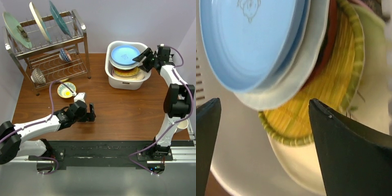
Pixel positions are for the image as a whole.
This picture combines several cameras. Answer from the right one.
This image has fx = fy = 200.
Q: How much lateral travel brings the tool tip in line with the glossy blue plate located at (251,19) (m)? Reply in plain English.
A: I need to move sideways to line up with the glossy blue plate located at (251,19), and the move is 0.014 meters left.
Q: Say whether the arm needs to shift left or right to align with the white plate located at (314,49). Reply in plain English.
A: Compared with the jaws, the white plate located at (314,49) is off to the right.
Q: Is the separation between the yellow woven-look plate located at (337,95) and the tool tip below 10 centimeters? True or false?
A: true
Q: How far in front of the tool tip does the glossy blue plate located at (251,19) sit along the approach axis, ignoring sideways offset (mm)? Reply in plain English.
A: In the pointing direction, the distance still to close between the jaws and the glossy blue plate located at (251,19) is 105 millimeters.
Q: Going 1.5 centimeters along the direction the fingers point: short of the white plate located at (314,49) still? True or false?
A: true
